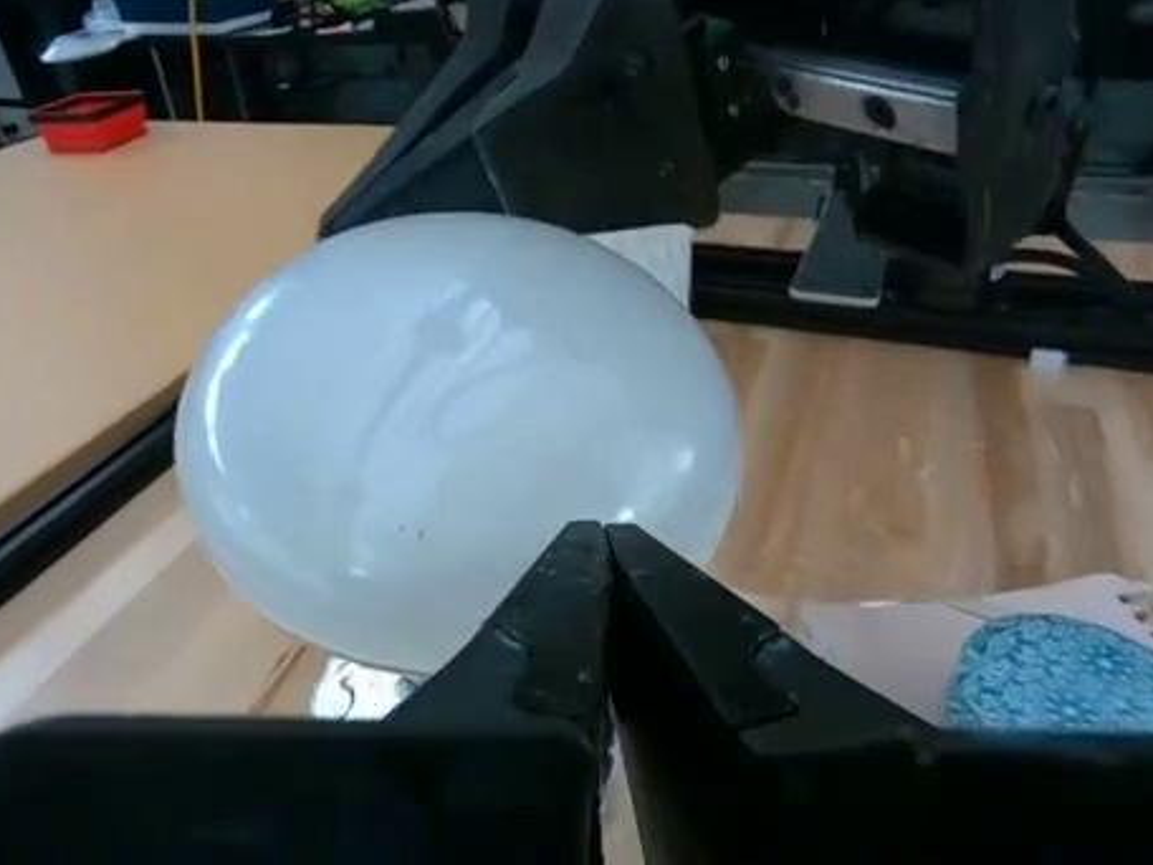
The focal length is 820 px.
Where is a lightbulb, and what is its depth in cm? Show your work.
Location: (458, 393)
Edge pixels: (200, 527), (700, 326)
Apparent span = √((700 - 200)² + (527 - 326)²) = 539 px
True span ≈ 9.4 cm
Distance from the camera = focal length · true span / apparent span = 820 · 9.4 / 539 = 14.3 cm
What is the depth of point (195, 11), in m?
2.056
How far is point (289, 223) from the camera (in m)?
0.747
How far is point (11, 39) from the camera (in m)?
3.321
